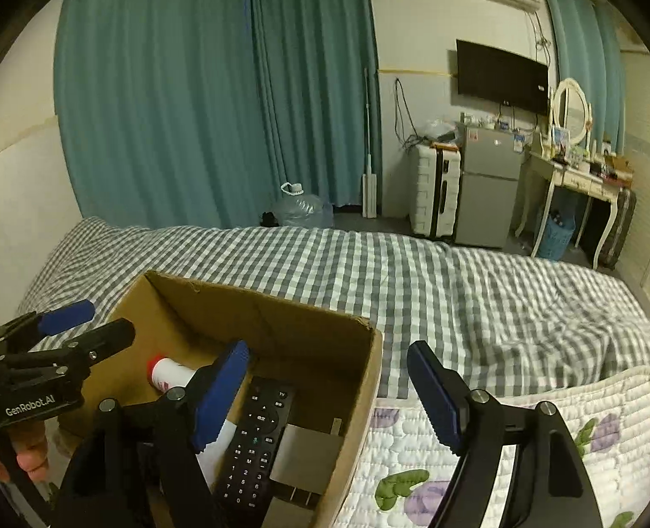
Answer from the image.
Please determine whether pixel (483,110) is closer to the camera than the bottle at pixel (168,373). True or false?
False.

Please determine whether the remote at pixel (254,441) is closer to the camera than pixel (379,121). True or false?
True.

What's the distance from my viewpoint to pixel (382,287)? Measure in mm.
301 mm from the camera.

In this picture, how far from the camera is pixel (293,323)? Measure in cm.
Looks like 17.1 cm.

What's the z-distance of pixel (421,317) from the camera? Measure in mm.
The depth is 263 mm.

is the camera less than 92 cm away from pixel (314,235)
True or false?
True.

